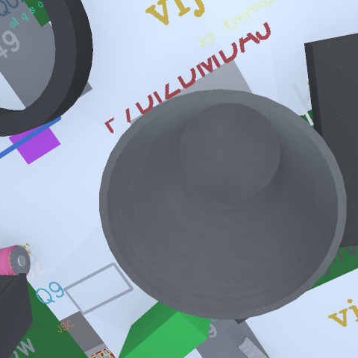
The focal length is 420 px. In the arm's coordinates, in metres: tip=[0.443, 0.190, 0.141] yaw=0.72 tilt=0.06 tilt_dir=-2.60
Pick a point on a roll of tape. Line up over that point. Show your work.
Roll of tape: at (61, 80)
Where the gripper would land: (232, 164)
Error right in the image ≈ -0.087 m
Error up in the image ≈ 0.048 m
Image right, in the arm's axes = (cos(yaw), sin(yaw)) = (cos(0.72), sin(0.72)) = (0.752, 0.659)
Image up, in the arm's axes = (-sin(yaw), cos(yaw)) = (-0.659, 0.752)
Move = error right × image right + error up × image up = -0.087 × (0.752, 0.659) + 0.048 × (-0.659, 0.752) = (-0.097, -0.021) m
Goal = tip + move = (0.443, 0.190) + (-0.097, -0.021) = (0.346, 0.169) m
Length of the move = √((-0.097)² + (-0.021)²) = 0.099 m
Lined up already (within 0.02 m)? 0.099 ≥ 0.02, so no
